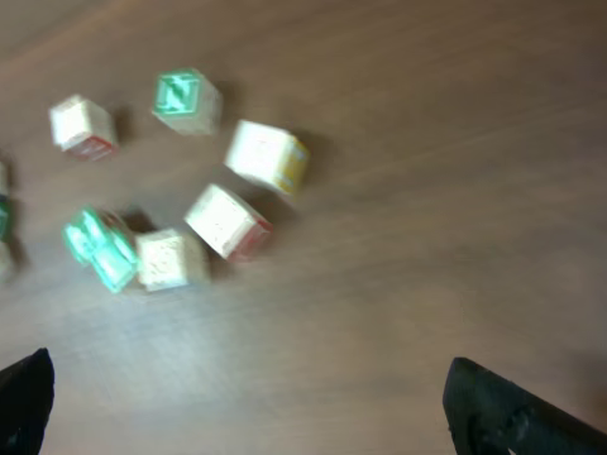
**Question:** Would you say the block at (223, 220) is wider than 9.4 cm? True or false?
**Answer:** False

